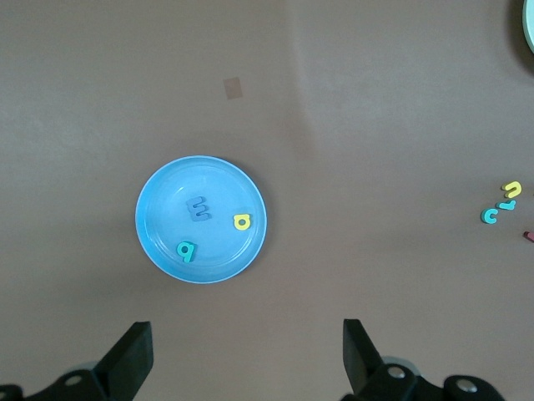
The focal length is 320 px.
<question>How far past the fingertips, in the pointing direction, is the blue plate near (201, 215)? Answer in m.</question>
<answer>Roughly 0.346 m.</answer>
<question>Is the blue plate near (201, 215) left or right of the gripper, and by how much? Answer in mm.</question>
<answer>Left 97 mm.</answer>
